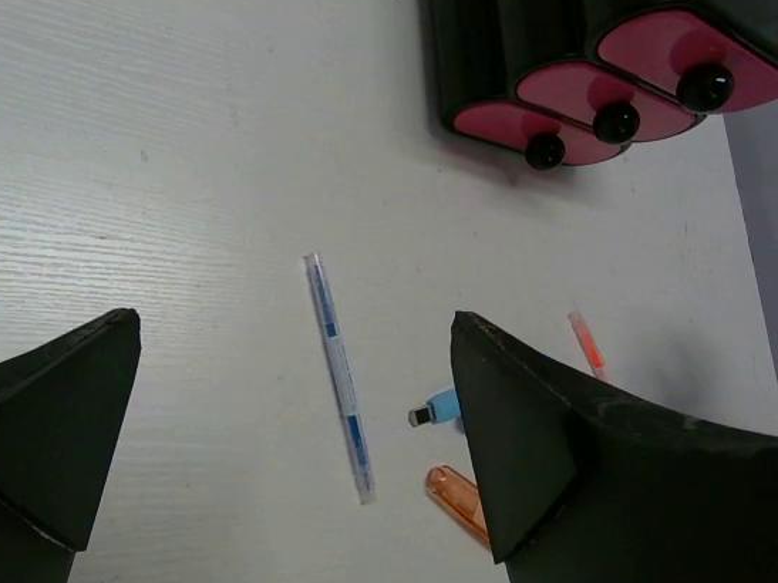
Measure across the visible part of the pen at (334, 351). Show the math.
Physical size: about 15.5 cm
Endpoints: (312, 255), (370, 503)
Size in pixels = sqrt((370 - 312)^2 + (503 - 255)^2) = 255 px
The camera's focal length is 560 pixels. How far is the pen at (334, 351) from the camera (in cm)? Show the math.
Depth = focal length * physical size / size in pixels = 560 * 15.5 / 255 = 34.0 cm
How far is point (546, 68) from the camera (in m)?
0.35
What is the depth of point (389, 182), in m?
0.40
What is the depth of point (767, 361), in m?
0.67
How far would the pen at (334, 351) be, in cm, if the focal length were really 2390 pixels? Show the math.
Depth = focal length * physical size / size in pixels = 2390 * 15.5 / 255 = 145.3 cm
